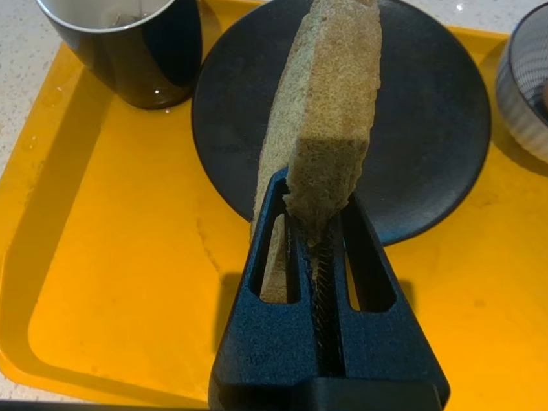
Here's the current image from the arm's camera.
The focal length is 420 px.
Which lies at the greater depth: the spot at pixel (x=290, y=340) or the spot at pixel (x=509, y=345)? Between the spot at pixel (x=290, y=340) and the spot at pixel (x=509, y=345), the greater distance from the camera belongs to the spot at pixel (x=509, y=345).
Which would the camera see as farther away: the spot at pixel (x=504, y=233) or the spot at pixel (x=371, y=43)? Between the spot at pixel (x=504, y=233) and the spot at pixel (x=371, y=43), the greater distance from the camera belongs to the spot at pixel (x=504, y=233).
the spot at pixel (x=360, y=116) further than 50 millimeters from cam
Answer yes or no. Yes.
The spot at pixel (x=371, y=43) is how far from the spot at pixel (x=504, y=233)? The spot at pixel (x=504, y=233) and the spot at pixel (x=371, y=43) sit about 232 millimeters from each other.
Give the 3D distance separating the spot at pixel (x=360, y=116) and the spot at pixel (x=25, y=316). Straight-line distance, the spot at pixel (x=360, y=116) to the spot at pixel (x=25, y=316): 256 millimeters.
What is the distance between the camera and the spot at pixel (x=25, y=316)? The spot at pixel (x=25, y=316) sits 253 millimeters from the camera.
